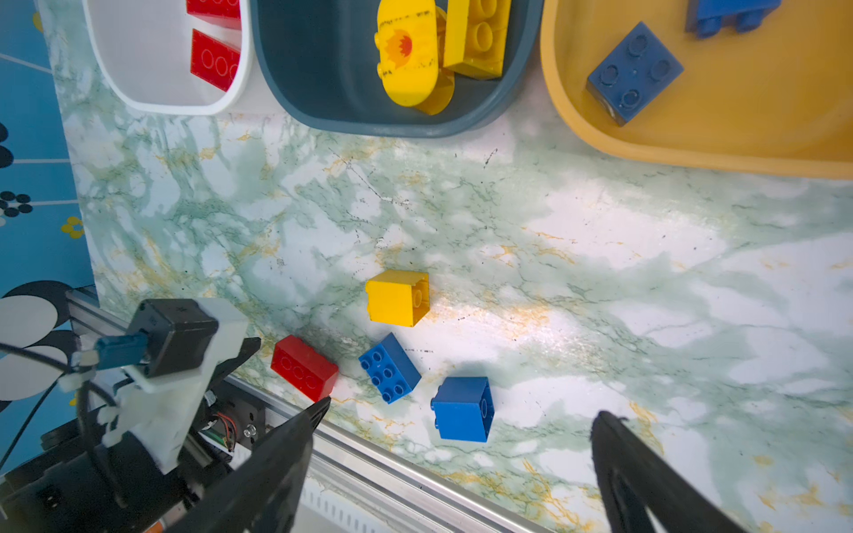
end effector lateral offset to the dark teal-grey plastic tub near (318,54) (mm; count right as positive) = -88
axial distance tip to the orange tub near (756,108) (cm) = 10.9
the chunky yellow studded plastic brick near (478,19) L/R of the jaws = right
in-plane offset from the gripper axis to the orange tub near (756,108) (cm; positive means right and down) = (+16.3, -8.5)
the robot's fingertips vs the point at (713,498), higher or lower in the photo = higher
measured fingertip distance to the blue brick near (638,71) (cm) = 18.2
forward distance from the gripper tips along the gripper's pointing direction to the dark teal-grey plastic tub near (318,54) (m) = 0.185
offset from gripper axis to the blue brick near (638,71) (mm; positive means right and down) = (+99, -100)
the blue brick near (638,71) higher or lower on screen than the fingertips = higher
